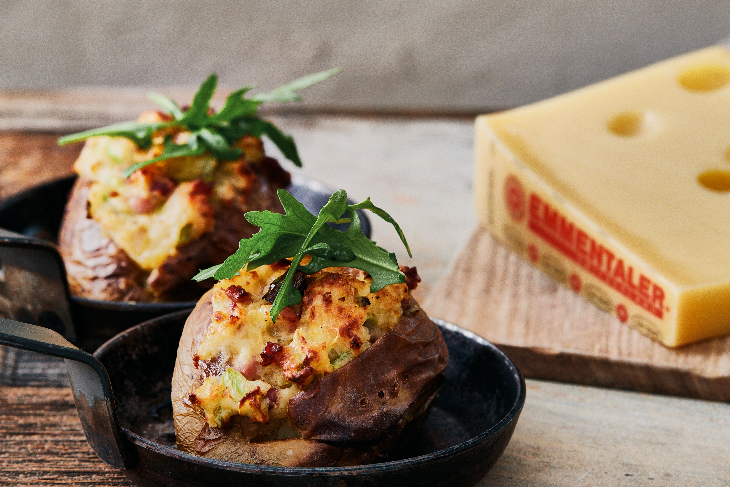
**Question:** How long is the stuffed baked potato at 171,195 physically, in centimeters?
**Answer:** 12.4cm

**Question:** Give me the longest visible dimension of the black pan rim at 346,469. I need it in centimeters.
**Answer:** 11.2cm

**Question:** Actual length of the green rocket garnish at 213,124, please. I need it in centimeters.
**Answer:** 10.8cm

